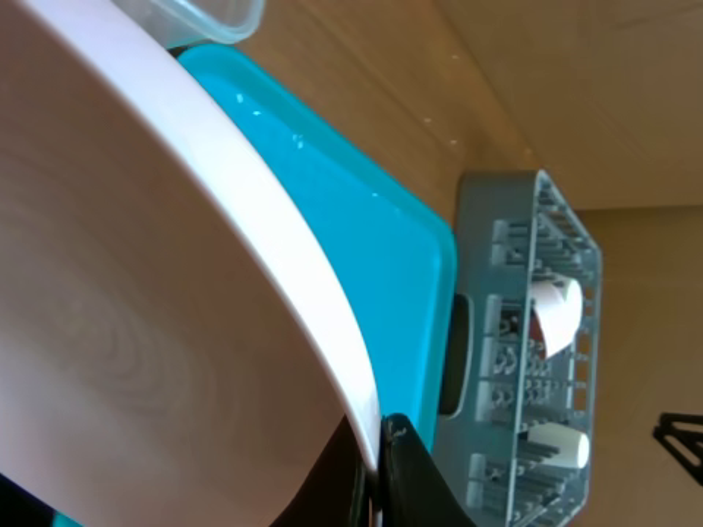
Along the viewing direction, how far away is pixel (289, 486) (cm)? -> approximately 11.9cm
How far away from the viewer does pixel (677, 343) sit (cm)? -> approximately 98.5cm
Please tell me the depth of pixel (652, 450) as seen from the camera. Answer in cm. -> approximately 97.5cm
